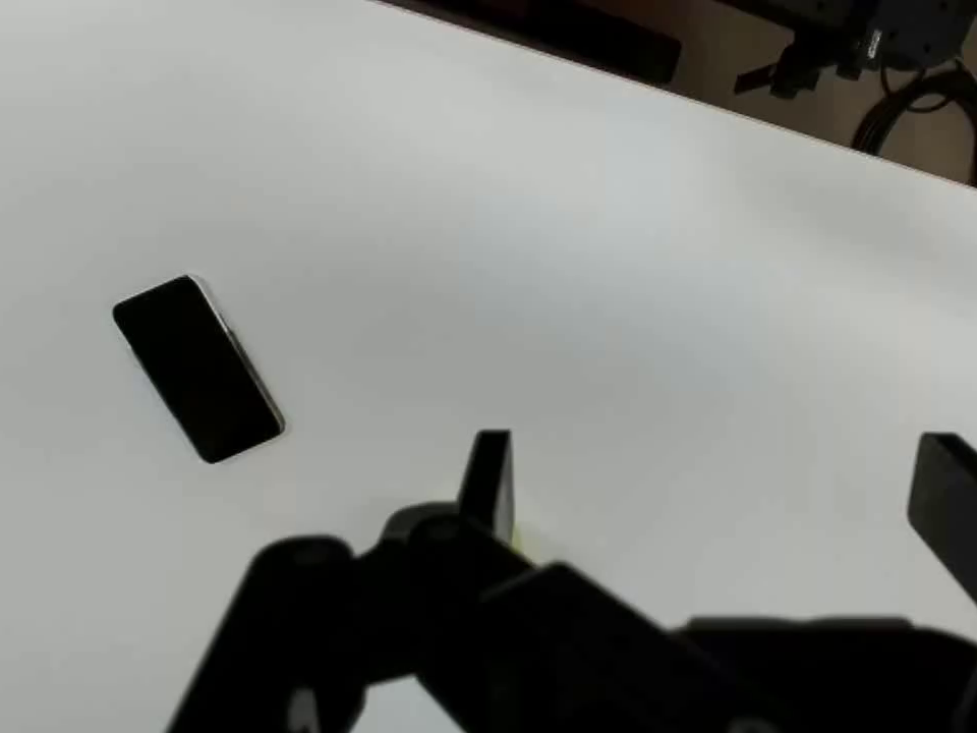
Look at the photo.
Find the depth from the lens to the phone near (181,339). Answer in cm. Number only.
59.1
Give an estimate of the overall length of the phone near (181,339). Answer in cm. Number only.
14.6
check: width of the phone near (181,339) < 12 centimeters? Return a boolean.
True
